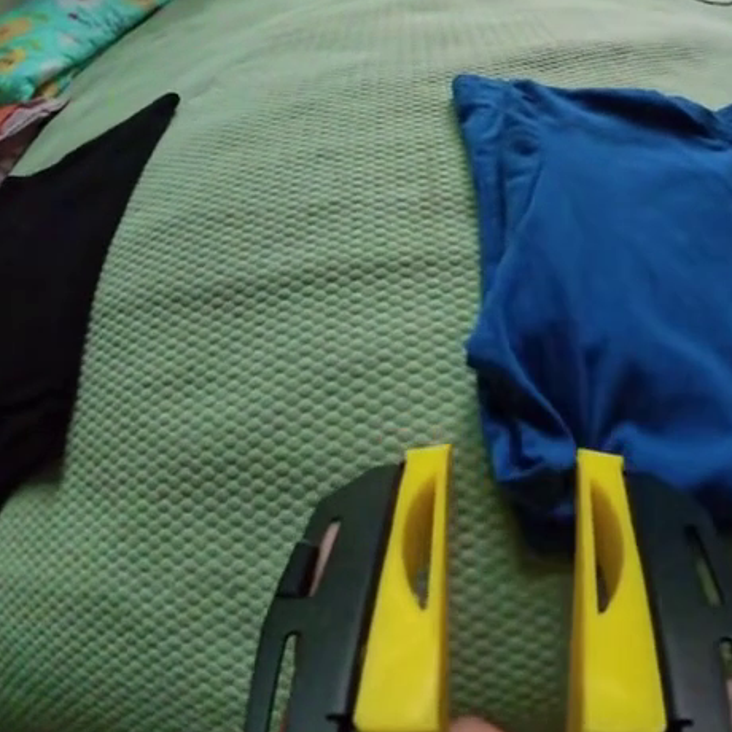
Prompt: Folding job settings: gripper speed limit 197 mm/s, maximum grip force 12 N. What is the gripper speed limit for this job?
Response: 197 mm/s

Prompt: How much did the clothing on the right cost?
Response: Can't tell from the photo.

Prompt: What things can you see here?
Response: A blue garment, a black garment, a green textured cover, some patterned fabric and a gripper with two jaws.

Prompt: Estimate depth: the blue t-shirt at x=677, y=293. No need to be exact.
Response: 224 mm.

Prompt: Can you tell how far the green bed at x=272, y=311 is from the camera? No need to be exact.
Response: 299 mm.

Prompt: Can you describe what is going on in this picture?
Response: A gripper with yellow and black jaws is held open over a textured green cover. A blue garment lies on the right and a black one on the left. Some patterned fabric is bunched in the top left corner.

